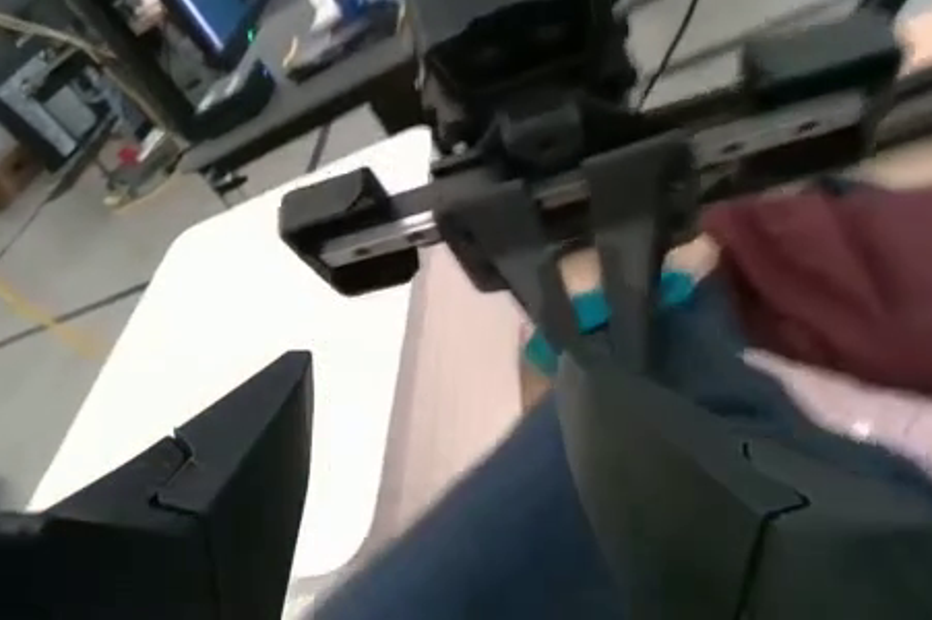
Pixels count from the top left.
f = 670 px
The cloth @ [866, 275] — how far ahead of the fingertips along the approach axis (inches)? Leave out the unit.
11.9

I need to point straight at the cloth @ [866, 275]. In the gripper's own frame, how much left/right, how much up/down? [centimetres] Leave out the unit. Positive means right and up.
+31.1, -10.4

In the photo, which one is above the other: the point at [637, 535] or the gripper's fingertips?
the gripper's fingertips

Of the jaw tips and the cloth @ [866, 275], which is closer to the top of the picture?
the cloth @ [866, 275]

